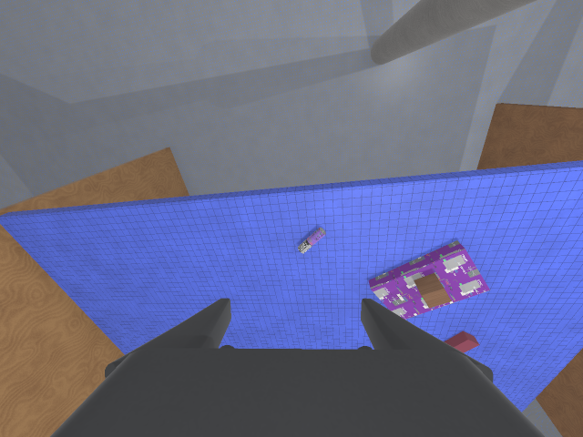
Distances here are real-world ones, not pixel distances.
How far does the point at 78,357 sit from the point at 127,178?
620mm

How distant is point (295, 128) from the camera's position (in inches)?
39.39

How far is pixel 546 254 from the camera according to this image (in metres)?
0.40

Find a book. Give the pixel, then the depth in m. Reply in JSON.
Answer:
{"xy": [438, 263], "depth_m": 0.407}

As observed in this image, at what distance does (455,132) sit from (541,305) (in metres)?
0.76

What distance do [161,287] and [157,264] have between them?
0.08m

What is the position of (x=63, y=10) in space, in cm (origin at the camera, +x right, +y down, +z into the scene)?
(-92.3, -84.2, 86.8)

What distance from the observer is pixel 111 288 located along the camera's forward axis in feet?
1.97

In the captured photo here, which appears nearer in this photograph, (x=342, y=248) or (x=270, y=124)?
(x=342, y=248)

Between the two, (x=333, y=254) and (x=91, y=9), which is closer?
(x=333, y=254)

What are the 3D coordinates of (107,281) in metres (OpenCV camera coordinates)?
(-0.502, 0.173, 0.587)

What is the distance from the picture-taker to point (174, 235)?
1.562 ft

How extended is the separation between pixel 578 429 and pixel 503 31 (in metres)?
1.31

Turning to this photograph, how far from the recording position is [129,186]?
34.17 inches

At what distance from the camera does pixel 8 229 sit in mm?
525

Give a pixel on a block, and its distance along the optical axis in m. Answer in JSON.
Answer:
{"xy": [432, 290], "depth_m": 0.395}

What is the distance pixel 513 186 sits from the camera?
0.35 m

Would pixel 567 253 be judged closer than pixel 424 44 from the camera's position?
Yes

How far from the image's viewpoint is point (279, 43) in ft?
2.78

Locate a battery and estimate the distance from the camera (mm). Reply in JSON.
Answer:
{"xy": [311, 240], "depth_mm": 422}
